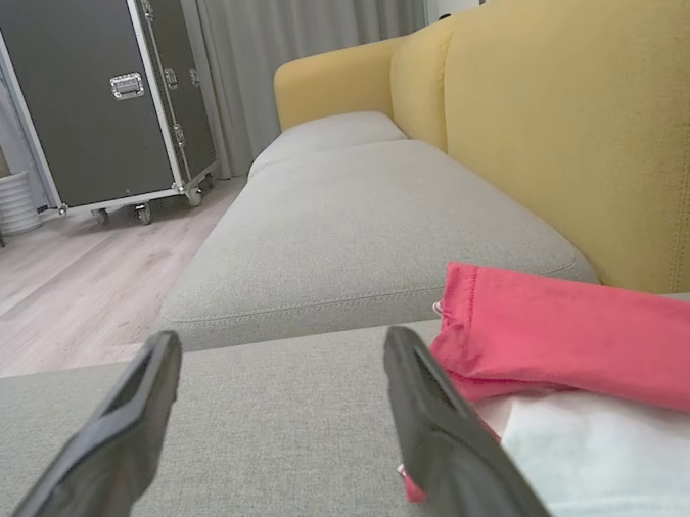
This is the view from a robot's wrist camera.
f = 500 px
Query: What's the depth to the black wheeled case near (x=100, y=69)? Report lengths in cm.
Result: 237.0
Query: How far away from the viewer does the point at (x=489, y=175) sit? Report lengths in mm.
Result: 1129
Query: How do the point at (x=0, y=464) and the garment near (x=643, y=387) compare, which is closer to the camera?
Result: garment near (x=643, y=387)
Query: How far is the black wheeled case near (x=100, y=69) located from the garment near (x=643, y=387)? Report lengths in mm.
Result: 2697
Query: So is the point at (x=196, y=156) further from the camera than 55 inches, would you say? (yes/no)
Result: yes
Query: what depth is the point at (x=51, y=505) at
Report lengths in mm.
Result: 61
